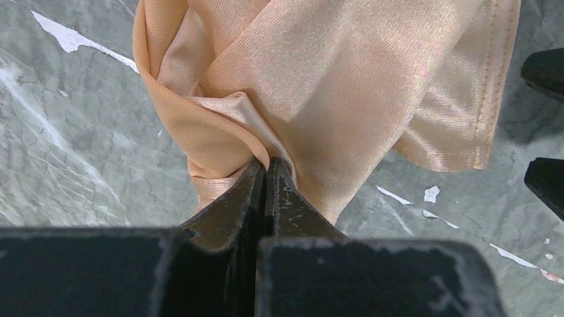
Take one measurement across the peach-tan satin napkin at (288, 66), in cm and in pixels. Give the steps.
Real span ≈ 12.8 cm
Edge pixels: (137, 66), (506, 66)
Apparent span = 506 - 137 = 369 px
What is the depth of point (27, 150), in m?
0.178
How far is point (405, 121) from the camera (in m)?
0.130
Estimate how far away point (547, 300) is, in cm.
17.2
